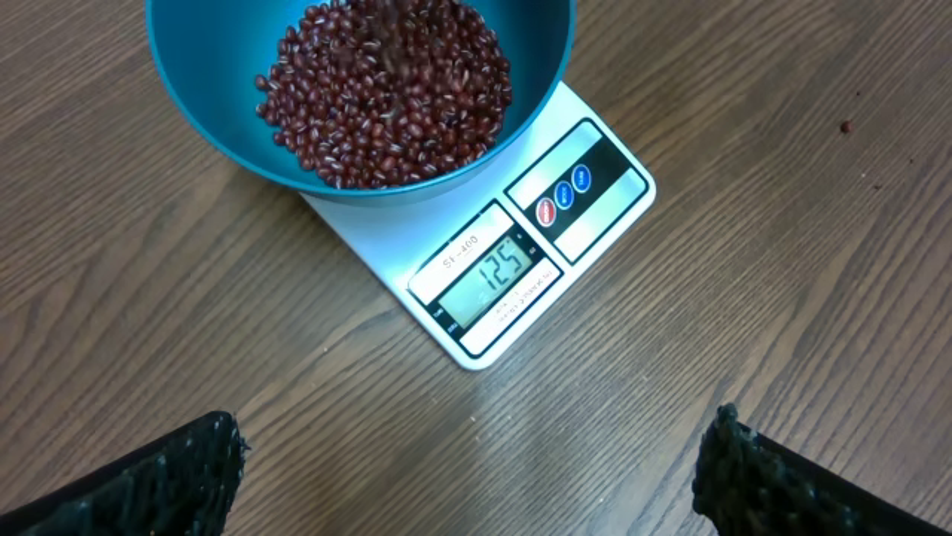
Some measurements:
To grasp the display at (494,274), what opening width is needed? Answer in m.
0.021

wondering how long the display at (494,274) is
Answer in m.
0.053

